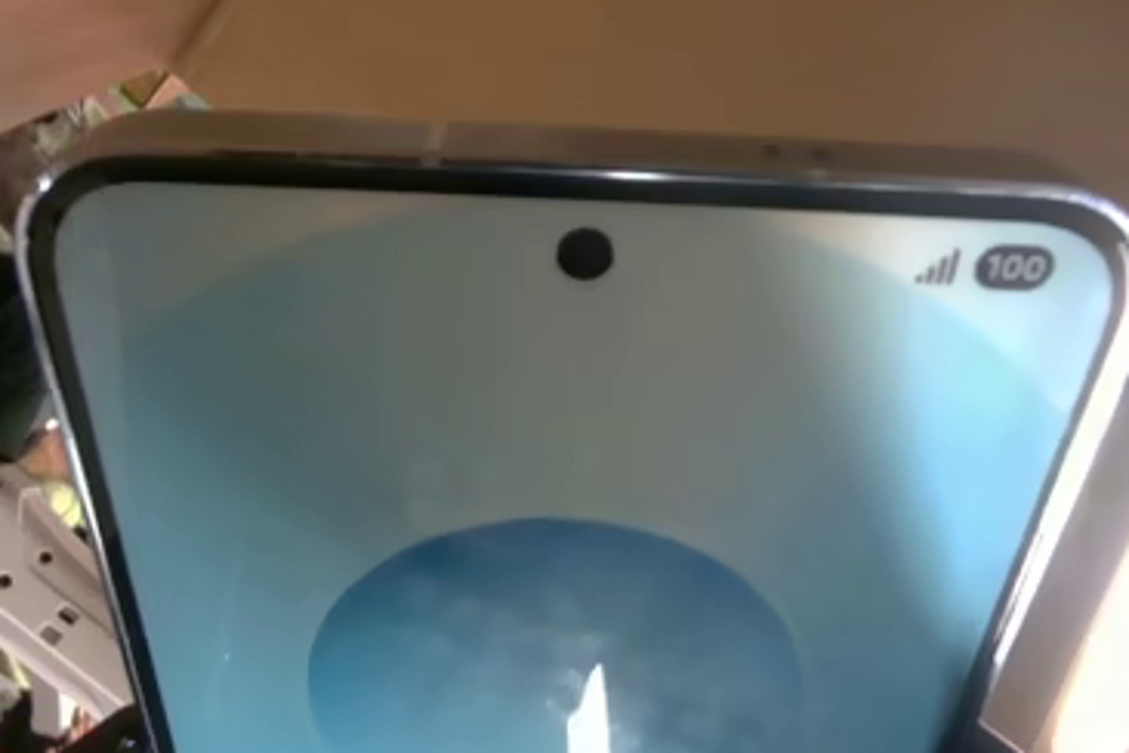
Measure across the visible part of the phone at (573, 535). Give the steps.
Actual size ≈ 7.1 cm
Opposite edges: (94, 535), (1053, 535)
Size in pixels = 1053 - 94 = 959 px
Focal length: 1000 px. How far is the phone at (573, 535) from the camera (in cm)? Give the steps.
Depth = focal length * actual size / size in pixels = 1000 * 7.1 / 959 = 7.4 cm
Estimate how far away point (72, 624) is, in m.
0.429
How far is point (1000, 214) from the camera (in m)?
0.061
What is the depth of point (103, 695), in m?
0.431
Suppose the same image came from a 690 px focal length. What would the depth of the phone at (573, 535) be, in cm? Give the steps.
Depth = focal length * actual size / size in pixels = 690 * 7.1 / 959 = 5.1 cm
